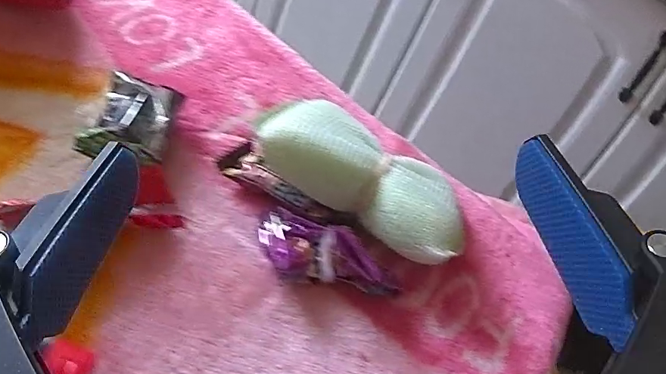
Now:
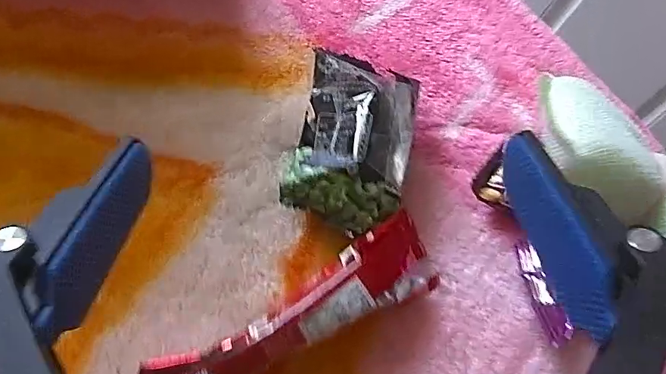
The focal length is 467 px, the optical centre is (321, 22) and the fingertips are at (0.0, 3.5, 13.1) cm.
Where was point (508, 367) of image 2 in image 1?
[245, 300]
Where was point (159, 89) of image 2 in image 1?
[16, 90]
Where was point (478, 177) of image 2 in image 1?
[221, 161]
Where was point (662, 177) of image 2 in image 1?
[375, 167]
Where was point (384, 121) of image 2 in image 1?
[147, 109]
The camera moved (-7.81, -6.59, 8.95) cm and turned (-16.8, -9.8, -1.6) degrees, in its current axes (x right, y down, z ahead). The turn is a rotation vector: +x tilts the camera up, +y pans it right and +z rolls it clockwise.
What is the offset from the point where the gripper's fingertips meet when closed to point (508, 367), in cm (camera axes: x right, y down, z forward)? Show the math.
Match in image 1: (245, 300)
Lens distortion: too large to triangulate
Depth: about 13.5 cm
Right of the camera: about 7.4 cm
Down from the camera: about 13.6 cm
Offset = (right, down, depth) - fingertips = (7.4, 13.6, 13.5) - (0.0, 3.5, 13.1) = (7.4, 10.1, 0.4) cm
Between the fingers? no
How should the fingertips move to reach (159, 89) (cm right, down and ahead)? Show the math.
Match in image 1: (16, 90)
Lens distortion: too large to triangulate
Depth: about 18.1 cm
Right of the camera: about -6.6 cm
Down from the camera: about 2.7 cm
Offset = (right, down, depth) - fingertips = (-6.6, 2.7, 18.1) - (0.0, 3.5, 13.1) = (-6.6, -0.8, 5.0) cm
Between the fingers? no
